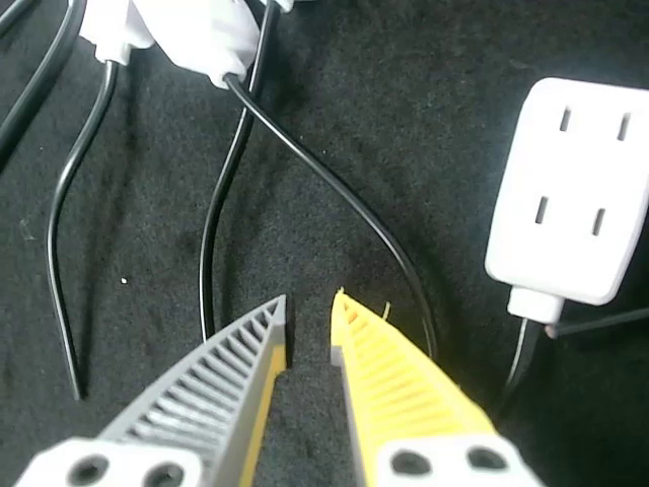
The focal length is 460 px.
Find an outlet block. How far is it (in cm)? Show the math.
Pixel: (573, 194)
Opposite edges: (541, 321), (604, 84)
Size in pixels = √((604 - 541)² + (321 - 84)²) = 245 px
Actual size ≈ 5.6 cm
Distance from the camera = focal length · actual size / size in pixels = 460 · 5.6 / 245 = 10.5 cm
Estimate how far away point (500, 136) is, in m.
0.131
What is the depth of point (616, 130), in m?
0.100
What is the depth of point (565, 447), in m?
0.126
